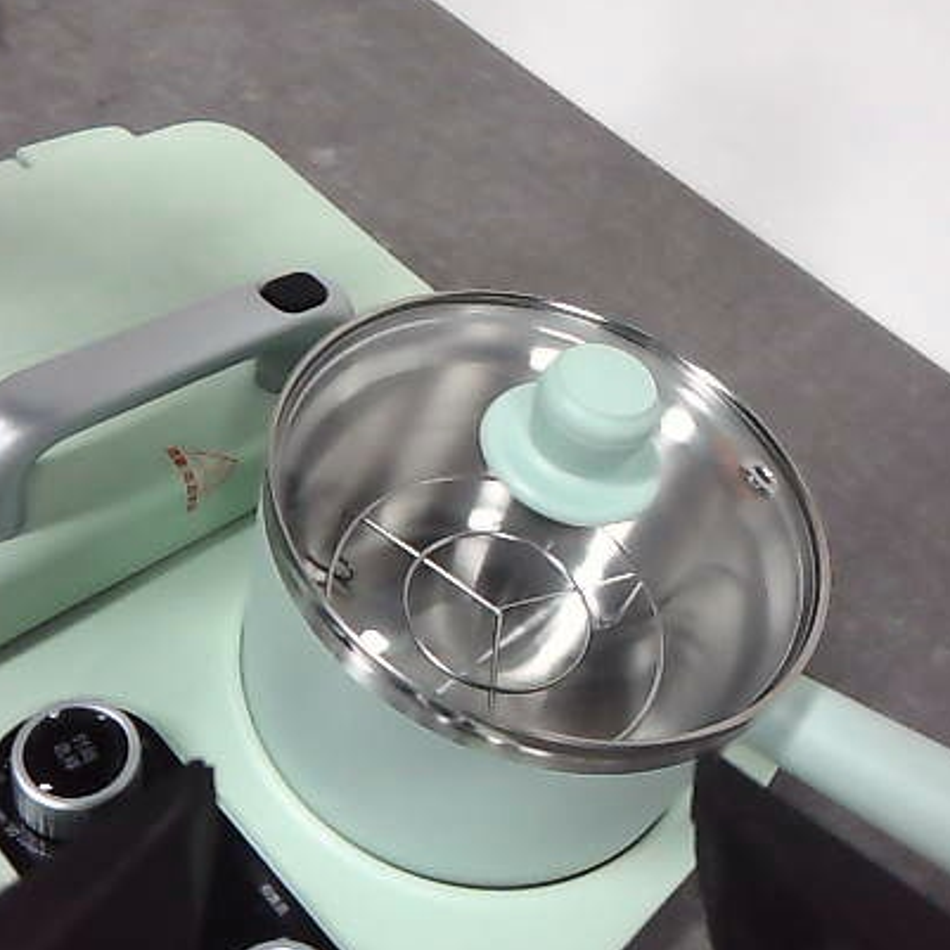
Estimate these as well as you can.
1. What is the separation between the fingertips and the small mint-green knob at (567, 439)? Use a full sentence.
The gap between the jaw tips and the small mint-green knob at (567, 439) is about 0.147 m.
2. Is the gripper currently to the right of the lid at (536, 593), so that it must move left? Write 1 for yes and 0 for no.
0
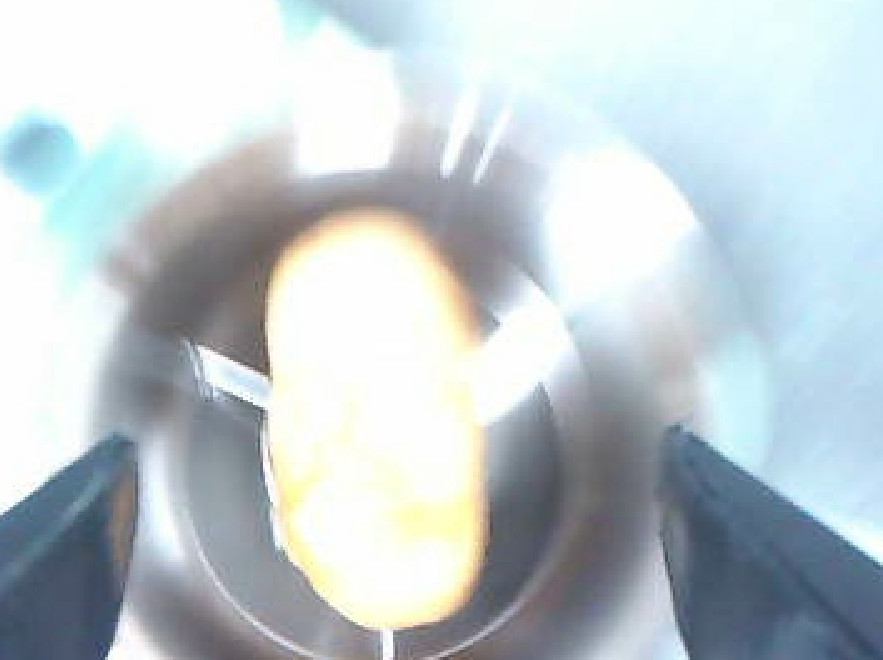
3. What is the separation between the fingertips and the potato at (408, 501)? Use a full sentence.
The gap between the jaw tips and the potato at (408, 501) is about 0.111 m.
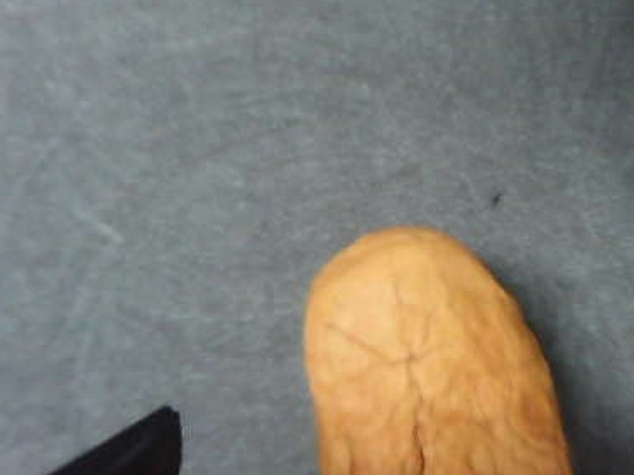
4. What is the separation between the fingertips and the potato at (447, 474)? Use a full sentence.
The gap between the jaw tips and the potato at (447, 474) is about 0.021 m.
